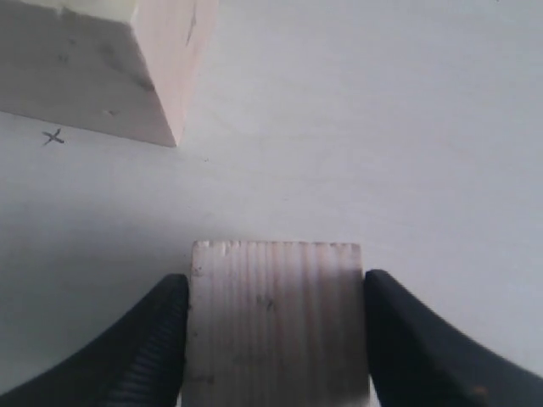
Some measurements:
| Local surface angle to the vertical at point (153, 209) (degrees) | 90 |
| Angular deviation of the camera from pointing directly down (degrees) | 15 |
